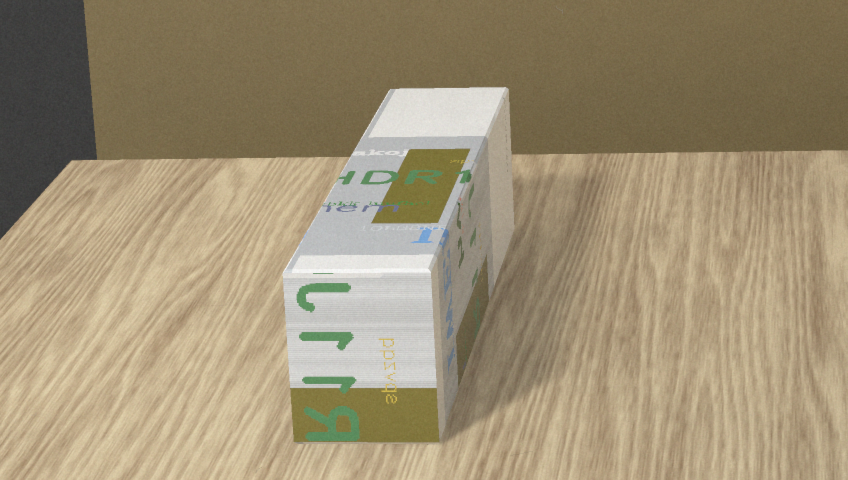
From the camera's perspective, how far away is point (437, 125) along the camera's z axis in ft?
2.76

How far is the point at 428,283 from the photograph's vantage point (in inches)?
27.90

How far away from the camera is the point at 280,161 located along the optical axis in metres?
0.99

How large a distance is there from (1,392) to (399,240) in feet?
0.41

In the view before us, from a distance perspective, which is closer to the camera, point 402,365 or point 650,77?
point 402,365

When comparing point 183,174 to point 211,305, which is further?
point 183,174

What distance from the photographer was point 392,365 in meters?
0.72

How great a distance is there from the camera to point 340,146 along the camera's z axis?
3.521 feet

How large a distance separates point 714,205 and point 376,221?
194 millimetres

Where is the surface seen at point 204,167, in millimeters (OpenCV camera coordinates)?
(-76, -25, 985)

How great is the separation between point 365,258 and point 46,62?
3863 millimetres

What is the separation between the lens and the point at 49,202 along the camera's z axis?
95.3cm

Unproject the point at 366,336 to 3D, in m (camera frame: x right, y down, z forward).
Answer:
(-0.014, 0.024, 0.715)

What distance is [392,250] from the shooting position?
28.51 inches

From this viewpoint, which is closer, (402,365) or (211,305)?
(402,365)

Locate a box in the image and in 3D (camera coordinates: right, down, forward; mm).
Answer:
(400,269), at (-6, 7, 709)

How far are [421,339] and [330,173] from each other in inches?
10.35

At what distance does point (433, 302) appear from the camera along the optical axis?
712mm
